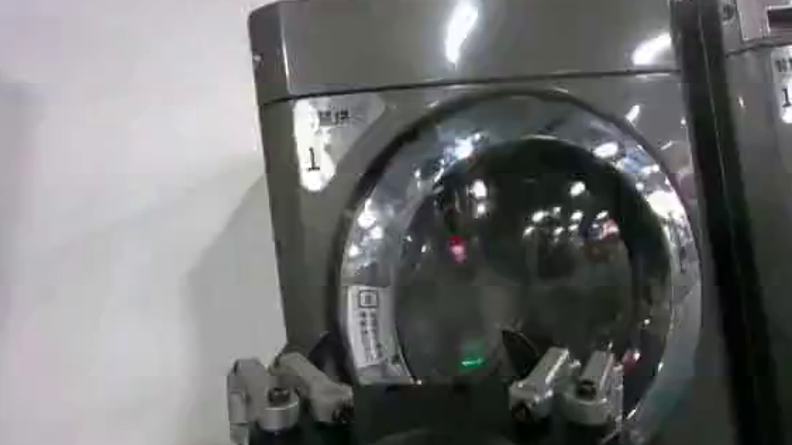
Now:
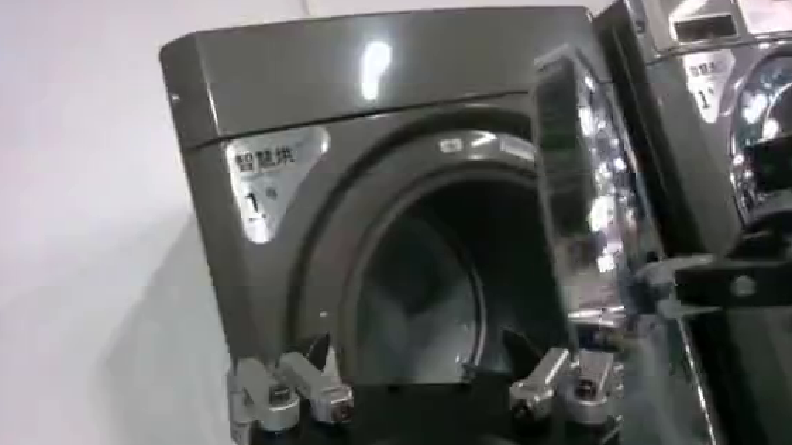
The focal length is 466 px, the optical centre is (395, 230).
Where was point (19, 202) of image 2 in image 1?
[129, 133]
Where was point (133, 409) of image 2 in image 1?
[205, 322]
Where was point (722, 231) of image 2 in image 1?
[779, 237]
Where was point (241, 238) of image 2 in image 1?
[299, 186]
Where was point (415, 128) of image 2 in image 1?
[469, 102]
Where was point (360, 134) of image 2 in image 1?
[414, 103]
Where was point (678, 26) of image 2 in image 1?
[772, 14]
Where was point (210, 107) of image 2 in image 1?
[285, 69]
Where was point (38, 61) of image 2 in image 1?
[154, 9]
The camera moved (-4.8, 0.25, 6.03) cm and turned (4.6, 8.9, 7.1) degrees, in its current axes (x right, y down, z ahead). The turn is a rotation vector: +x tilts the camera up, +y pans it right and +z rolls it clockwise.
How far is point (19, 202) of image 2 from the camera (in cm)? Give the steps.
In image 1: (129, 133)
Lens distortion: small
Corrected for the turn = (129, 133) rotated by (-4.6, -8.9, -7.1) degrees = (18, 204)
Parallax in y = 204 - 202 = 2 px, too small to triangulate
Depth by eye ≈ 104.7 cm
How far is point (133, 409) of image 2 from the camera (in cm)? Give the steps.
In image 1: (205, 322)
Lens distortion: small
Corrected for the turn = (205, 322) rotated by (-4.6, -8.9, -7.1) degrees = (126, 401)
Parallax in y = 401 - 409 = -8 px, too small to triangulate
Depth by eye ≈ 105.0 cm
